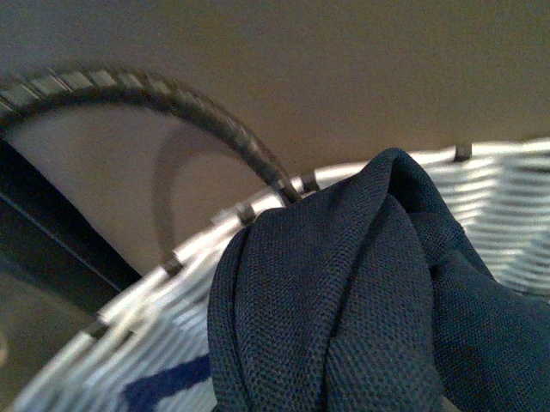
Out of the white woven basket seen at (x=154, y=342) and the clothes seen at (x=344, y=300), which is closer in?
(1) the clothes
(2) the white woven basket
1
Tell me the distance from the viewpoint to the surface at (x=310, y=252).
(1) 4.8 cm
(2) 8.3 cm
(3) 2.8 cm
2
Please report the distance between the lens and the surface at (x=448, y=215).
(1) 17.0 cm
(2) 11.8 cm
2
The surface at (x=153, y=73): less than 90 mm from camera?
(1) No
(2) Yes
1
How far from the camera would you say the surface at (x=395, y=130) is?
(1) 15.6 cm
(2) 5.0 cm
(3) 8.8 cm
1
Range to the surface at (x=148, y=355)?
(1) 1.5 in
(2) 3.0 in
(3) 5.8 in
3
